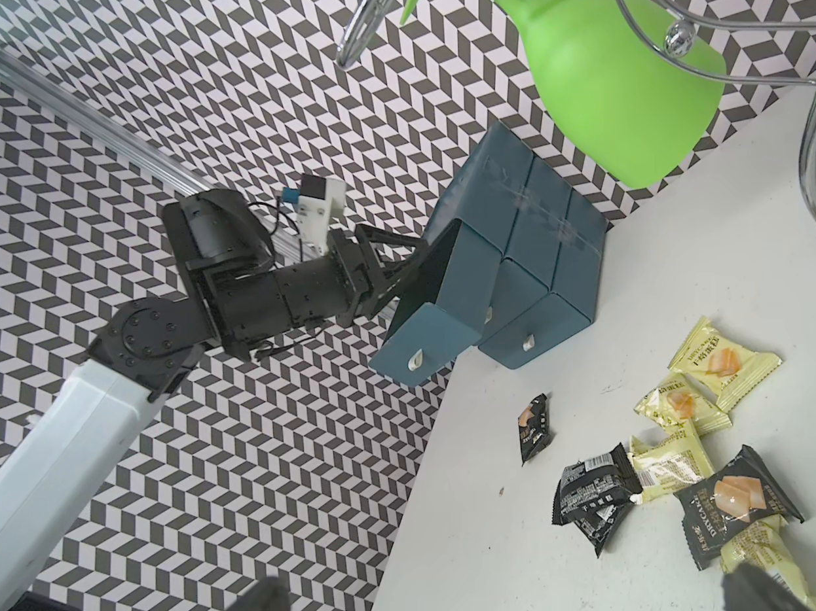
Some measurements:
1. Test item: indicate whether the black cookie packet at column 598, row 483 is located left or right of the gripper.
1) left
2) right
2)
2. How far does the hand have to reach forward to get level with the black cookie packet at column 598, row 483?
1) 22.1 cm
2) 9.4 cm
3) 6.1 cm
4) 14.4 cm
1)
